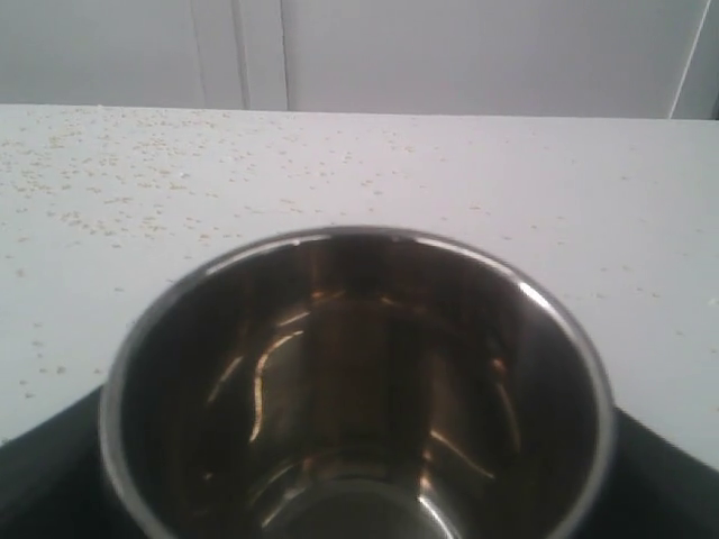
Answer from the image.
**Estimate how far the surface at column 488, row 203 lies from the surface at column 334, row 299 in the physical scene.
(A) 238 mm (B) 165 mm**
B

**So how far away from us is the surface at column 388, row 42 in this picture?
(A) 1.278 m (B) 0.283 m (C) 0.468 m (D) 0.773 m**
D

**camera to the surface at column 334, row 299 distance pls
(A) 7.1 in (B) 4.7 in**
B

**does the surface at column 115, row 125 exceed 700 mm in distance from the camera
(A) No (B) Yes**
A

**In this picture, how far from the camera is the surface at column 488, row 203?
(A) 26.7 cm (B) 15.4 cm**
A

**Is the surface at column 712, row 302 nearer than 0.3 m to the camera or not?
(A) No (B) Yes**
B

